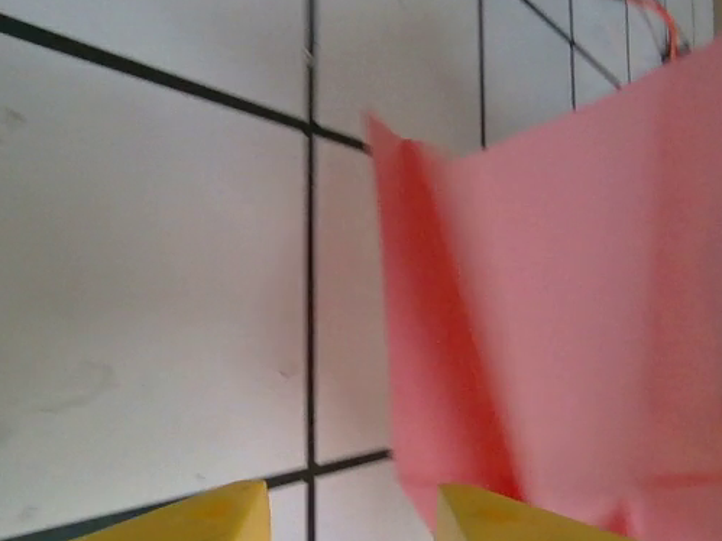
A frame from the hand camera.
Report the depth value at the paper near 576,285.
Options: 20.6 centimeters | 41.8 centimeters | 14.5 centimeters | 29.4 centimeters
14.5 centimeters

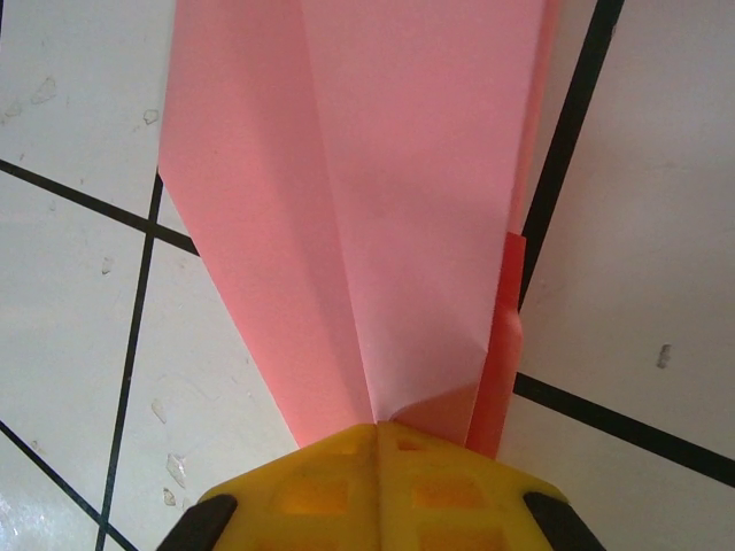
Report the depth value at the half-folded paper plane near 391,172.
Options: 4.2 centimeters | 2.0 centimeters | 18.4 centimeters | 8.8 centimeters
8.8 centimeters

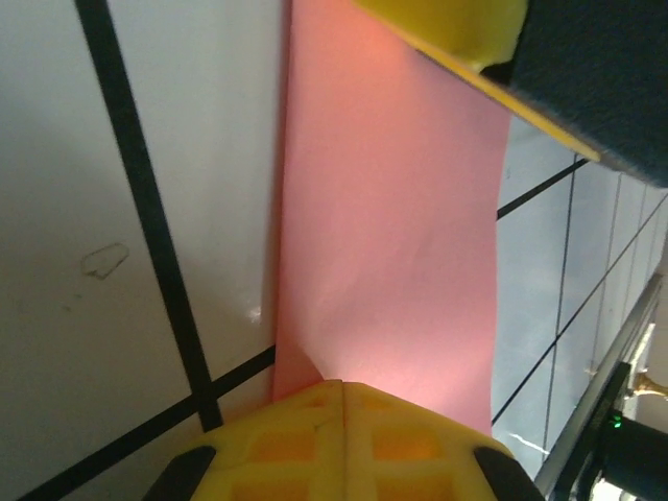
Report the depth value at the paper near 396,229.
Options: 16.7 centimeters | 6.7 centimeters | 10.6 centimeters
10.6 centimeters

